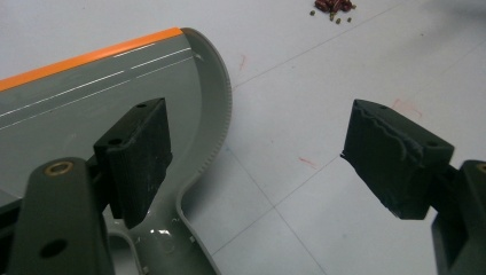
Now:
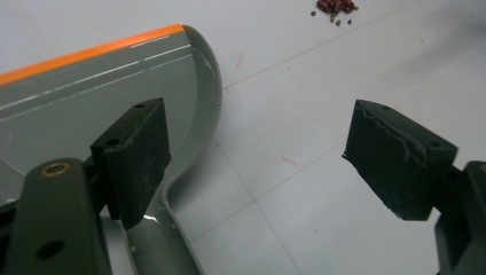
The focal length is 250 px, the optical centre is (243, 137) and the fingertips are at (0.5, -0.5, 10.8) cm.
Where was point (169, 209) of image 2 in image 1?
[184, 219]
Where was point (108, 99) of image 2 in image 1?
[106, 105]
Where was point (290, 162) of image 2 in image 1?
[307, 162]
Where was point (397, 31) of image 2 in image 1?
[397, 27]
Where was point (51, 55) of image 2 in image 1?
[43, 62]
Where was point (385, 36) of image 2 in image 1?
[386, 32]
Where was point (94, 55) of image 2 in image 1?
[85, 62]
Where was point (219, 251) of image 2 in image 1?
[242, 265]
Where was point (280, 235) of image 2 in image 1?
[305, 242]
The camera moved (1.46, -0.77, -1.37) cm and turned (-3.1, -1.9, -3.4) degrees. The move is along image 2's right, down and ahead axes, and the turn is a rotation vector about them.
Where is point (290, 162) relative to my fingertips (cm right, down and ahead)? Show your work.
In image 1: (307, 162)
Lens distortion: small
Without the rotation = (307, 162) rotated by (3.1, 1.9, 3.4) degrees = (314, 153)
Disparity in x = 314 - 290 = 24 px
Pixels from centre = 314 - 243 = 71 px
Depth = (focal length * move right - pixels from centre * move ahead) / disparity = (250 * 1.46 - 71 * (-1.37)) / 24 = (365 - (-97.27)) / 24 = 462.27 / 24 = 19.3 cm
Right of the camera = (x - centre x) * depth / focal length = (290 - 243) * 19.3 / 250 = 3.6 cm
Down from the camera = (y - centre y) * depth / focal length = (162 - 137) * 19.3 / 250 = 1.9 cm
From the fingertips = (right, down, depth) - fingertips = (3.6, 1.9, 19.3) - (0.5, -0.5, 10.8) = (3.1, 2.4, 8.5) cm
If I closed now, would that point be between the fingertips? no
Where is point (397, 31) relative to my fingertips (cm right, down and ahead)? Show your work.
In image 1: (397, 27)
Lens distortion: small
Without the rotation = (397, 27) rotated by (3.1, 1.9, 3.4) degrees = (420, 18)
Disparity in x = 420 - 397 = 23 px
Pixels from centre = 420 - 243 = 177 px
Depth = (focal length * move right - pixels from centre * move ahead) / disparity = (250 * 1.46 - 177 * (-1.37)) / 23 = (365 - (-242.49)) / 23 = 607.49 / 23 = 26.4 cm
Right of the camera ~ 16.5 cm
Down from the camera ~ -11.4 cm
From the fingertips = (right, down, depth) - fingertips = (16.5, -11.4, 26.4) - (0.5, -0.5, 10.8) = (16.0, -10.9, 15.6) cm
If I closed now, would that point be between the fingertips? no
